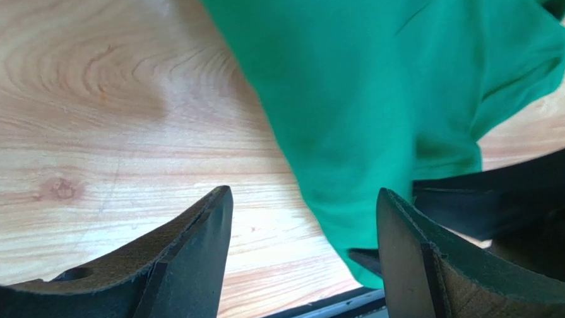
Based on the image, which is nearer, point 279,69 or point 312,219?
point 279,69

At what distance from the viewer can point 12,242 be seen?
0.165 m

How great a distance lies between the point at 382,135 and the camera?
0.207 metres

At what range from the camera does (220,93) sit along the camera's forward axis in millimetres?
177

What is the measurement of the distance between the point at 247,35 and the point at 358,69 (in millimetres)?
57

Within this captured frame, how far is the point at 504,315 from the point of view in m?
0.053

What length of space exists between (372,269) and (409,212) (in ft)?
0.365

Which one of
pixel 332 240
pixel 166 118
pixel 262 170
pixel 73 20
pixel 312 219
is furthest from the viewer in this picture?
pixel 312 219

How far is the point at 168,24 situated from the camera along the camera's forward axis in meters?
0.151

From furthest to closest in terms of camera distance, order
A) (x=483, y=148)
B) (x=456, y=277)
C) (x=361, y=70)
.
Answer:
(x=483, y=148) > (x=361, y=70) > (x=456, y=277)

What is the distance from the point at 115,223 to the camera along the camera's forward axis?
0.603 feet

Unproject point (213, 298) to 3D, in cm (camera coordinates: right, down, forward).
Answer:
(-2.0, 4.1, 12.4)

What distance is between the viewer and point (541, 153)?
0.391 meters

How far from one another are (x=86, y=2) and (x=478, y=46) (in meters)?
0.217

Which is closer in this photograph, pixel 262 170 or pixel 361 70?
pixel 361 70

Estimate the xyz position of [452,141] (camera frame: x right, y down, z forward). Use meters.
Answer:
(0.115, -0.012, 0.271)

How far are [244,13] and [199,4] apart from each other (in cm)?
1.7

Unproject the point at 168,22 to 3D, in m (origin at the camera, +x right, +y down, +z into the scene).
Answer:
(-0.042, -0.050, 0.151)

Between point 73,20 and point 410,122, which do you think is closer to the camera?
point 73,20

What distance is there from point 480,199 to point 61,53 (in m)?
0.192

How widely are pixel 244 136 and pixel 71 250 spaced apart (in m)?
0.089

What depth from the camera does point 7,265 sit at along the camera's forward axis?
169 mm

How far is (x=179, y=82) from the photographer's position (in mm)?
165
